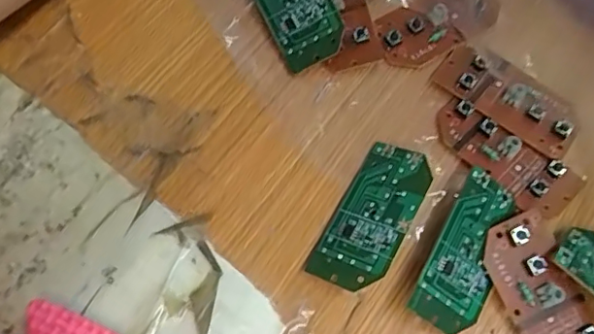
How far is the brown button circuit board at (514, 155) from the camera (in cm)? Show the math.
Opposite edges: (437, 112), (567, 204)
Real size: about 6.3 cm
Size in pixels = sqrt((567 - 437)^2 + (204 - 112)^2) = 159 px
Focal length: about 560 px
Distance from the camera = focal length * real size / size in pixels = 560 * 6.3 / 159 = 22.2 cm
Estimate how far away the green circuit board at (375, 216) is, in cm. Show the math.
Opposite edges: (414, 151), (336, 285)
Real size: about 5.8 cm
Size in pixels = sqrt((414 - 336)^2 + (285 - 151)^2) = 155 px
Distance from the camera = focal length * real size / size in pixels = 560 * 5.8 / 155 = 21.0 cm
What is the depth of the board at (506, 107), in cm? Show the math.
Opposite edges: (447, 57), (574, 139)
Real size: about 6.2 cm
Size in pixels = sqrt((574 - 447)^2 + (139 - 57)^2) = 151 px
Distance from the camera = focal length * real size / size in pixels = 560 * 6.2 / 151 = 23.0 cm
